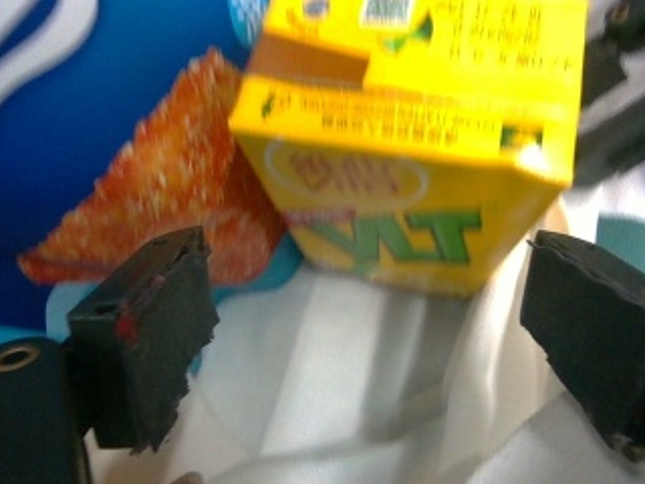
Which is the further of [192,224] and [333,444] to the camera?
[333,444]

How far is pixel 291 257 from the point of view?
17.0 centimetres

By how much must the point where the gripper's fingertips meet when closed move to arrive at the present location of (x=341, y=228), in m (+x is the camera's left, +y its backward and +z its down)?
(0.006, -0.009, -0.010)

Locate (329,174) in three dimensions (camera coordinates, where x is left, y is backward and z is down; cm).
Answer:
(-0.2, -9.2, -1.4)

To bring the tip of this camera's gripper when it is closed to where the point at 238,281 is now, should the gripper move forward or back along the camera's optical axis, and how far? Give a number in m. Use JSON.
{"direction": "forward", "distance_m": 0.044}

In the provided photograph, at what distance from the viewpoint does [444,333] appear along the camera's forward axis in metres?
0.17

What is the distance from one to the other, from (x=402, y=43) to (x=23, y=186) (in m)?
0.07

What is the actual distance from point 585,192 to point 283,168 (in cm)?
12.2

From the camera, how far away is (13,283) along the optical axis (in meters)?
0.09

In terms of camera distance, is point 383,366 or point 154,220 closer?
point 154,220

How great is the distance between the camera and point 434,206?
0.310 ft

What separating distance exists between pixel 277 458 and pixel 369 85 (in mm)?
128

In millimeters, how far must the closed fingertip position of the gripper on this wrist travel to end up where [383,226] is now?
11

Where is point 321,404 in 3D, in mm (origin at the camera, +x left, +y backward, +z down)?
(0, -164, 61)

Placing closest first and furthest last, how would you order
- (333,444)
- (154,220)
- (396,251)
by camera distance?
(154,220) → (396,251) → (333,444)

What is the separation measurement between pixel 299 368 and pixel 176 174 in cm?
9.8

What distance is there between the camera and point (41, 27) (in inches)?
2.57

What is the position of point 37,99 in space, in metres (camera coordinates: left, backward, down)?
(0.045, -0.069, -0.023)

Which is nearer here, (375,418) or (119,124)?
(119,124)

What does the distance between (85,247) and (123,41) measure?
4.4 cm

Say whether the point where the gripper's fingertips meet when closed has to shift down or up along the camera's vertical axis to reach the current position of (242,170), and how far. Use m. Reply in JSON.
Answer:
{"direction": "up", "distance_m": 0.026}

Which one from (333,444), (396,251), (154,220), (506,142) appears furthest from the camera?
(333,444)

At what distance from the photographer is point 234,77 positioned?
0.340 feet

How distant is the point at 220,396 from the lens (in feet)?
0.56

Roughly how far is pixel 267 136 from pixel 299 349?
0.11 m

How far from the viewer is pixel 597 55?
0.493 feet

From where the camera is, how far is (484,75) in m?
0.08
